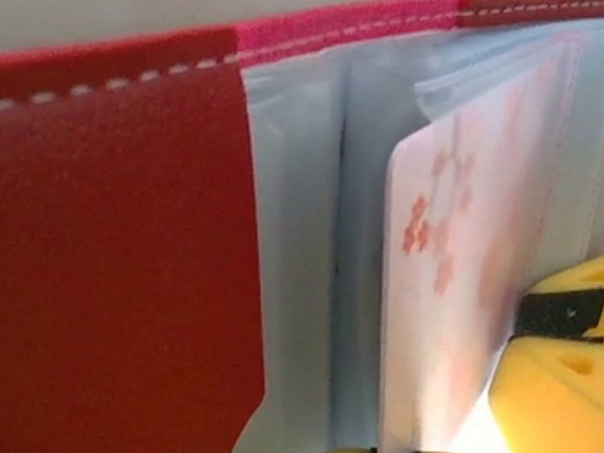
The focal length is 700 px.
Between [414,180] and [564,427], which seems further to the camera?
[564,427]

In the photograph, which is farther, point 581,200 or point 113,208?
point 581,200

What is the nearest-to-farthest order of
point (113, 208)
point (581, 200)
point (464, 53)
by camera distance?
1. point (113, 208)
2. point (464, 53)
3. point (581, 200)

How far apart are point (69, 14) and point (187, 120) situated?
0.014 meters

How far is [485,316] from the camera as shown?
0.111 metres

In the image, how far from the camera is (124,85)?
0.063 metres

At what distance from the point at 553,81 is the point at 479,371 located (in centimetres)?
5.0

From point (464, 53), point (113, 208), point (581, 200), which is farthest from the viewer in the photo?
point (581, 200)

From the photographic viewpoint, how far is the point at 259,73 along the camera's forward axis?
0.243ft

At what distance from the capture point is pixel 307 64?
0.259 ft

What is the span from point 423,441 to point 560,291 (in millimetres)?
44

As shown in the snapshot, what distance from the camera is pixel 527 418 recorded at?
0.355ft

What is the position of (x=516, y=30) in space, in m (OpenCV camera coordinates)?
(0.032, -0.029, 0.100)

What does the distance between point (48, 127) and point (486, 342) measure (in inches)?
3.22

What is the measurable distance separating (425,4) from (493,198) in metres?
0.030

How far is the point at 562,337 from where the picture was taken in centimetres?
12.8

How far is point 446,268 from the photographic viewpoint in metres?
0.093

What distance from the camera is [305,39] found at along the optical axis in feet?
0.255

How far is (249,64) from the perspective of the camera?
0.073m

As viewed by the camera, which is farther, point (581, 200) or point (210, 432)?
point (581, 200)

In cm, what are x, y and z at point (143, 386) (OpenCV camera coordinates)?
(-1.6, 1.6, 7.3)

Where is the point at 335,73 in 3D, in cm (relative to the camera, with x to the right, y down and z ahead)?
(0.4, -1.8, 8.2)
